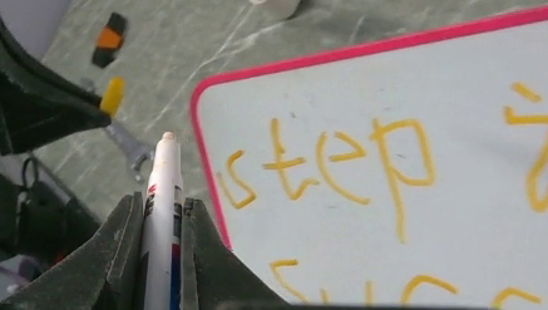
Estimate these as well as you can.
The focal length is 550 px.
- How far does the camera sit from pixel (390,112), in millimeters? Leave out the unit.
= 285
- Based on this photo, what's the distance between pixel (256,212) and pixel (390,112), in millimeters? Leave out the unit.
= 114
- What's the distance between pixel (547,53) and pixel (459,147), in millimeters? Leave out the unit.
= 55
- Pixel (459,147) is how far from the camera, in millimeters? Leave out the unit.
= 273
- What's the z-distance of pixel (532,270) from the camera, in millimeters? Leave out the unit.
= 274
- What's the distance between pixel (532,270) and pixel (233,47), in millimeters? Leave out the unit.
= 388
